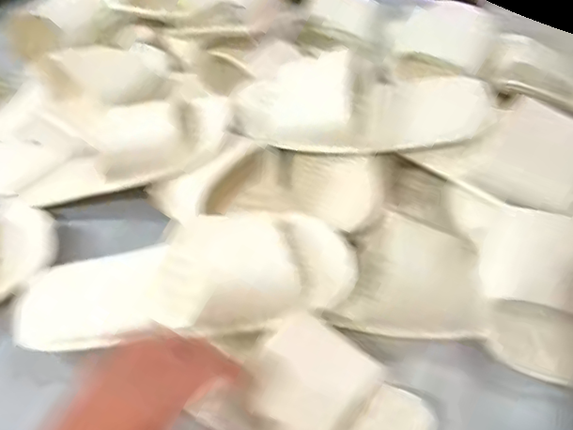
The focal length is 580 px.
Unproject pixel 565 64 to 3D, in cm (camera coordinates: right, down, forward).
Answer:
(29.6, -16.0, 61.5)

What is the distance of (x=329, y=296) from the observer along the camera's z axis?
1.481 feet

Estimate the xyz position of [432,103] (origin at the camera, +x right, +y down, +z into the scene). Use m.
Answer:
(0.136, -0.104, 0.542)

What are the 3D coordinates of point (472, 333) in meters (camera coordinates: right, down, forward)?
(0.145, 0.092, 0.451)

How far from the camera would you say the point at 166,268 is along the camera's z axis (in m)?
0.475

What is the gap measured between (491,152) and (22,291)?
0.406 metres

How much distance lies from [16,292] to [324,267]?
0.246 metres

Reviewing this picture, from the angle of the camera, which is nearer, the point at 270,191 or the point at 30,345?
the point at 30,345

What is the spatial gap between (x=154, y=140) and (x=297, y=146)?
0.135m

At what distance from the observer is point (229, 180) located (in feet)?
1.682

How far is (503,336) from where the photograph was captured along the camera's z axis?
44.0cm

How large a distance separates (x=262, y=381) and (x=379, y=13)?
22.10 inches

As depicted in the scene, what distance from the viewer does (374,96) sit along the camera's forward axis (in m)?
0.563

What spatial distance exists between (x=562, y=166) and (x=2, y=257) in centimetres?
46.5

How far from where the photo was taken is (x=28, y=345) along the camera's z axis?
425mm

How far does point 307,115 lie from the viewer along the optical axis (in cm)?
52.5

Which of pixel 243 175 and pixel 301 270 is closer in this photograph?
pixel 301 270

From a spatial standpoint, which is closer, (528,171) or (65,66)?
(528,171)

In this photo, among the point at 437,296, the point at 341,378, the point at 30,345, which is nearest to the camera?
the point at 341,378

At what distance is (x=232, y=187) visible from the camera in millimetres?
523

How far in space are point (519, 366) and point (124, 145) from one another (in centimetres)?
39.5

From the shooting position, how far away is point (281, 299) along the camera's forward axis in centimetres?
43.9

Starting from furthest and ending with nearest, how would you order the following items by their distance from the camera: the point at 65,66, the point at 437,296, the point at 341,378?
the point at 65,66
the point at 437,296
the point at 341,378
